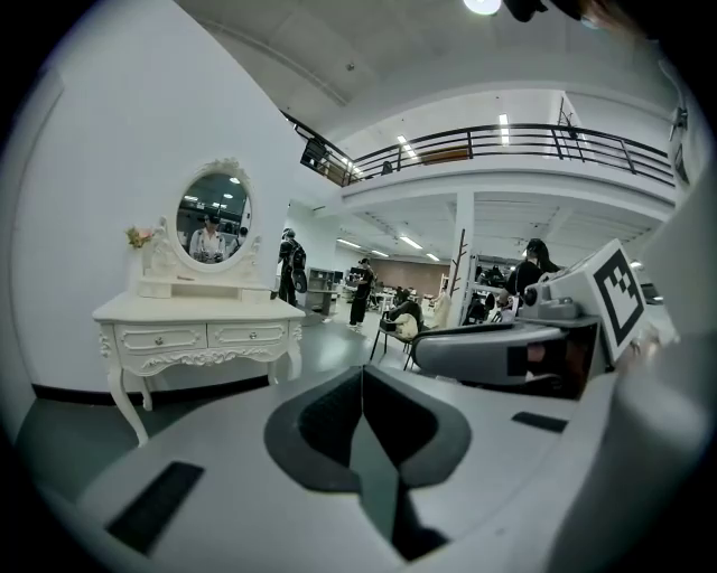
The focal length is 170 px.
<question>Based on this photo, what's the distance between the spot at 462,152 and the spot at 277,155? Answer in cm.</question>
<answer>269.6 centimetres</answer>
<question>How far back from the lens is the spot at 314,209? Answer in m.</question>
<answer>3.822 metres</answer>
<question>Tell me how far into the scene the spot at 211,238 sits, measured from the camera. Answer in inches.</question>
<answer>31.9 inches</answer>
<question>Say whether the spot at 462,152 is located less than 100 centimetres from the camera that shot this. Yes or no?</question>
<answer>No</answer>
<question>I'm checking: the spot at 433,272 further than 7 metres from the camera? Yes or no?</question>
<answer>No</answer>
